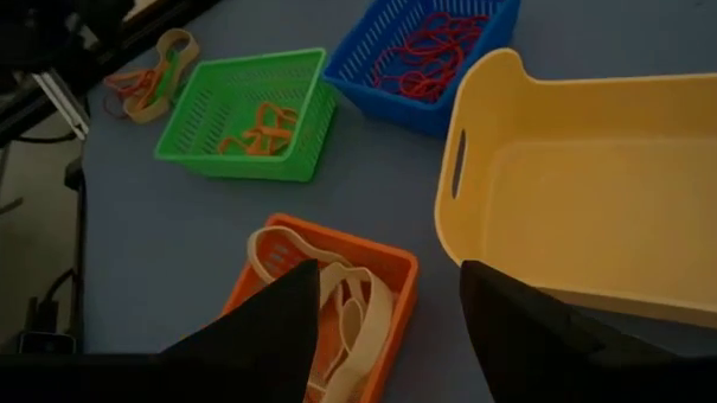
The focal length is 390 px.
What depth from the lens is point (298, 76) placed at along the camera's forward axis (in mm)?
358

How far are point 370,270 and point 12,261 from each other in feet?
7.854

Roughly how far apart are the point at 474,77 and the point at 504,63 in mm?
22

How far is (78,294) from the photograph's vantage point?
39.2cm

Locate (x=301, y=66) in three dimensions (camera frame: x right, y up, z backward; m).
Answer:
(-0.051, 0.121, -0.348)

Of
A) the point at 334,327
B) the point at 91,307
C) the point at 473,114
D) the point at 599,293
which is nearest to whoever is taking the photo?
the point at 599,293

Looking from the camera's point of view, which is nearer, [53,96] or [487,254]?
[487,254]

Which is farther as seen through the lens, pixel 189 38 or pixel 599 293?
pixel 189 38

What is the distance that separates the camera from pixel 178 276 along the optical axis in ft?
1.159

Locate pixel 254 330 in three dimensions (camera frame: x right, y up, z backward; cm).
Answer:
(-1.8, -2.2, -6.4)

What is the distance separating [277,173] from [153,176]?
0.641 feet

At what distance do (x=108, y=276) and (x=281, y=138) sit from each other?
23.0 centimetres

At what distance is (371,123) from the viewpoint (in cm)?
34.8

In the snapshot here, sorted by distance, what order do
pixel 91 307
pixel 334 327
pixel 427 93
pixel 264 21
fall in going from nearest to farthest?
pixel 334 327
pixel 427 93
pixel 91 307
pixel 264 21

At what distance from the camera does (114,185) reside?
1.478 feet

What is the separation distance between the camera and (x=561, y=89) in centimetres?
24.3

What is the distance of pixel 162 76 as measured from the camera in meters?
0.487

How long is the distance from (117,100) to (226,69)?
0.249m

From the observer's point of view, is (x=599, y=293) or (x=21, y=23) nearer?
(x=599, y=293)

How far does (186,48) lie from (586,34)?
45.3 centimetres

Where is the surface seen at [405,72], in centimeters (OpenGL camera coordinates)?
(4.2, 11.5, -34.5)

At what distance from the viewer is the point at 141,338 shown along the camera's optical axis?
338mm

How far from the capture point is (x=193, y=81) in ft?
1.254
